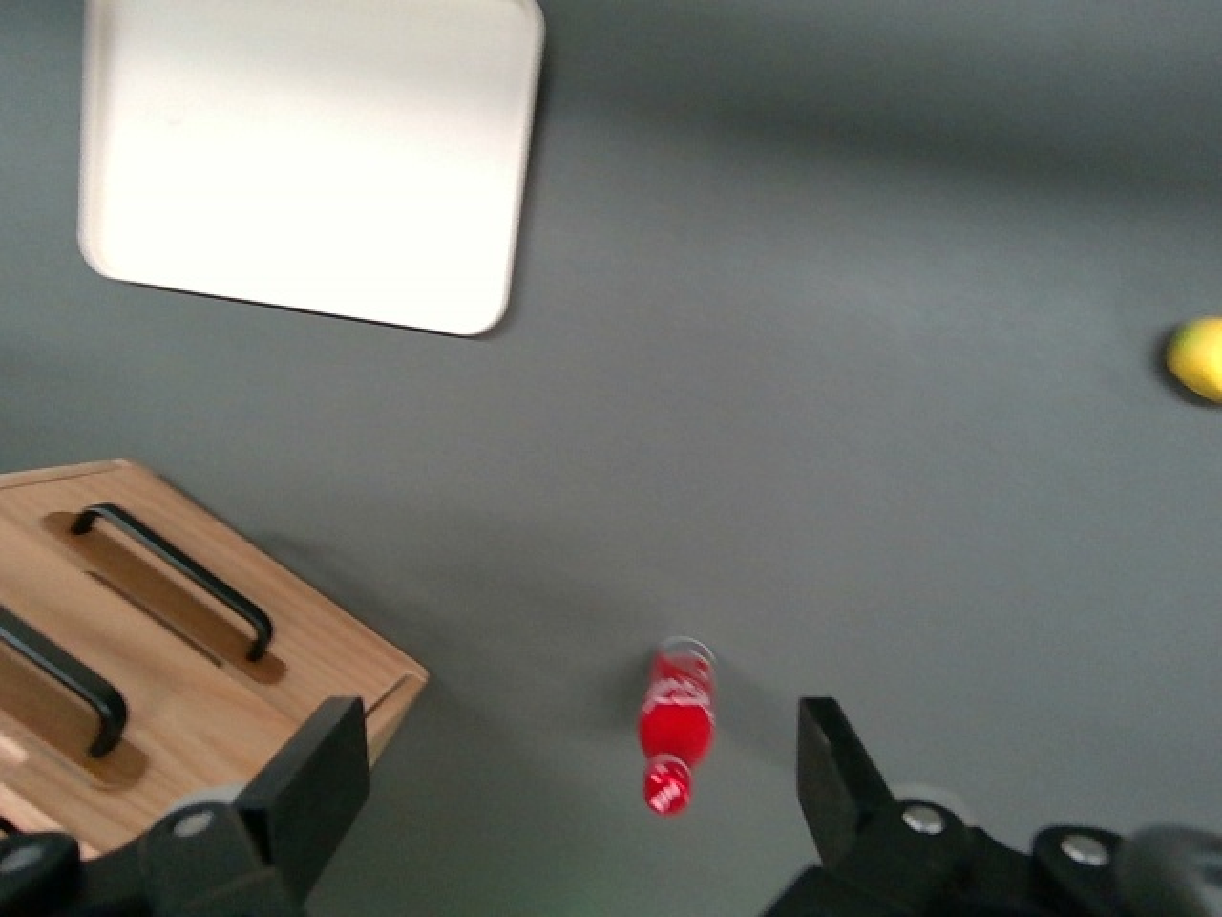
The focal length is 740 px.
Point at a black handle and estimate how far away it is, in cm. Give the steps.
Pixel: (20, 635)
Edge pixels: (24, 621), (118, 740)
Apparent size = sqrt((118 - 24)^2 + (740 - 621)^2) = 152 px
True size: about 8.7 cm
Depth = focal length * true size / apparent size = 740 * 8.7 / 152 = 42.4 cm
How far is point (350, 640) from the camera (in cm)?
62.1
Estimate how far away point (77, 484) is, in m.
0.595
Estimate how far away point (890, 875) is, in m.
0.082
